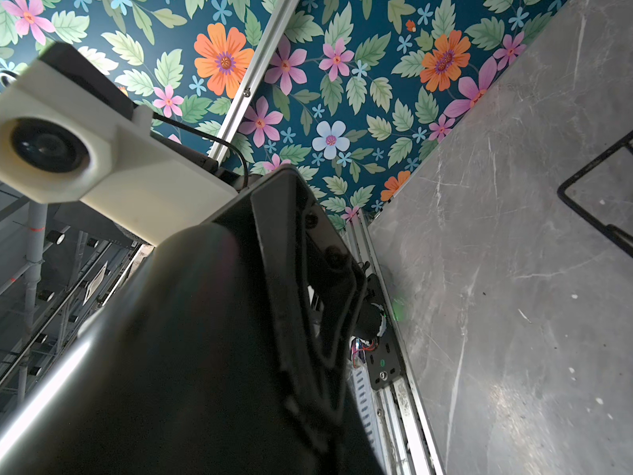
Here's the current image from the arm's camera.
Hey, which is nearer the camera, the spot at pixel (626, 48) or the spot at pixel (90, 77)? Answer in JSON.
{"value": "spot at pixel (90, 77)"}
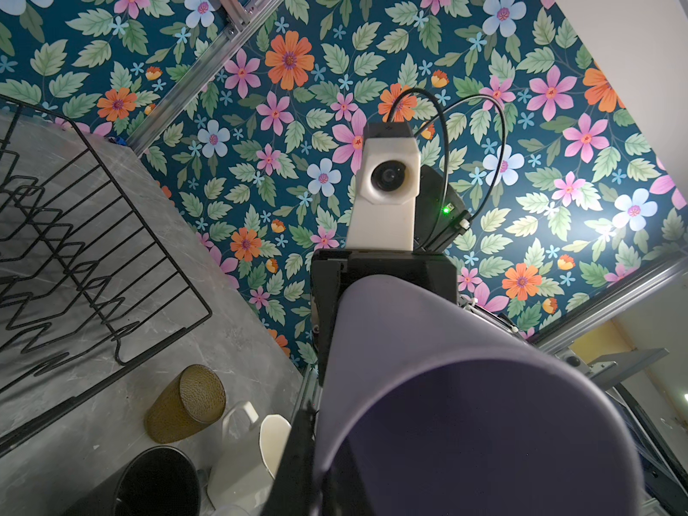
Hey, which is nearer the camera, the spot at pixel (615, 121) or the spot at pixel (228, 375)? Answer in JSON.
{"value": "spot at pixel (228, 375)"}
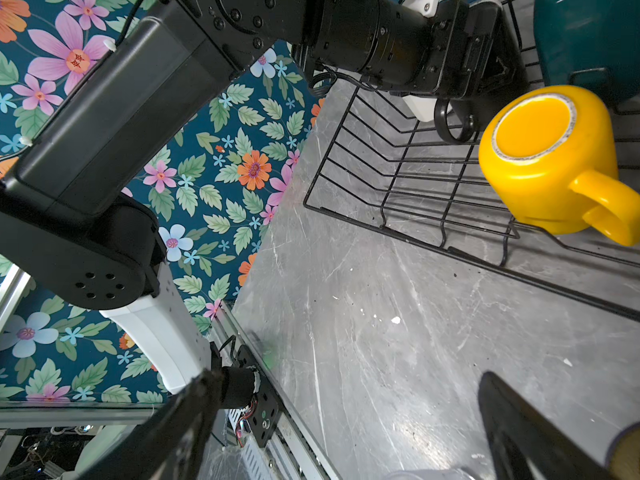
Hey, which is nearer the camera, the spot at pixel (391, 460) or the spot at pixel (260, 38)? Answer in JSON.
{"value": "spot at pixel (260, 38)"}
